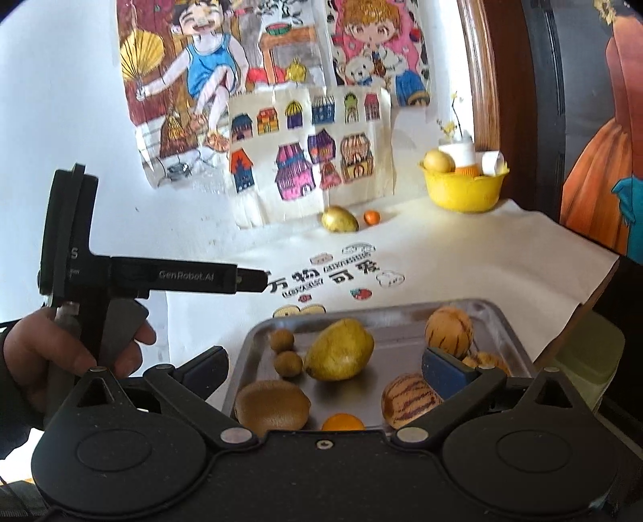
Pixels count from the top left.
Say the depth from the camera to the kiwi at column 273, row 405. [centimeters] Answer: Roughly 22.5 cm
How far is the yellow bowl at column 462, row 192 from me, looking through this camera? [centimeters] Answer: Roughly 54.3 cm
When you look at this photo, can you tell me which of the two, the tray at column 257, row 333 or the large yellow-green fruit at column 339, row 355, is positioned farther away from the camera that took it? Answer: The tray
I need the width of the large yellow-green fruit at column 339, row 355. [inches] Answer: Roughly 2.7 in
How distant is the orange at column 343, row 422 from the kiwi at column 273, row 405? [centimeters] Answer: Roughly 5.8 cm
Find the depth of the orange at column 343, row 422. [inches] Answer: Roughly 8.4 in
